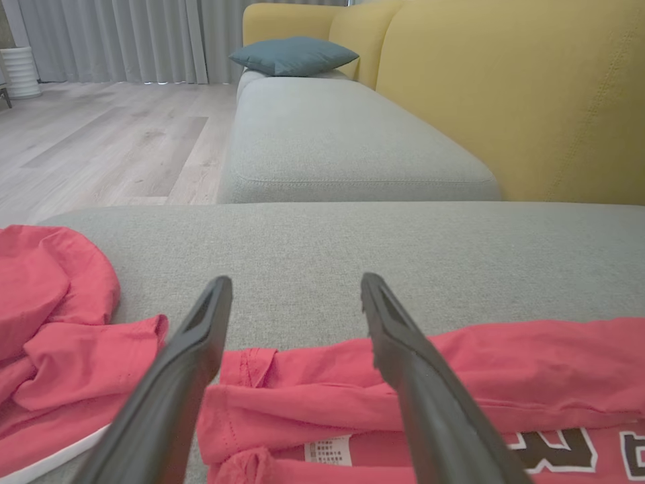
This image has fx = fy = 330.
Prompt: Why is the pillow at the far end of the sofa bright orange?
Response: The pillow is not orange; it is a dark teal-blue.

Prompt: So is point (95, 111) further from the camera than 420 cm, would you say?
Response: No.

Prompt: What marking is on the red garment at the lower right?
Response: Black lettering with white outlines

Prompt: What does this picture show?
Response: A gripper reaches toward red clothing lying on a sofa, with a wooden-look floor and curtains in the background.

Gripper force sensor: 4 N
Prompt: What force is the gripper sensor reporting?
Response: The gripper force sensor reports 4 N.

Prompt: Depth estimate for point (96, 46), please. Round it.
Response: 299 cm.

